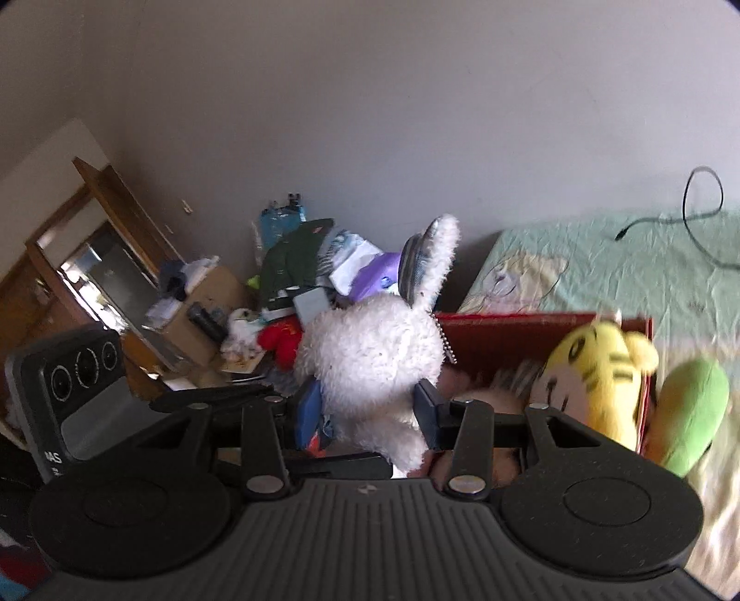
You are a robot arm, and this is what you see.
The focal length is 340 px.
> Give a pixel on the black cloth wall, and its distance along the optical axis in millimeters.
I can't answer that: there isn't a black cloth wall in the photo.
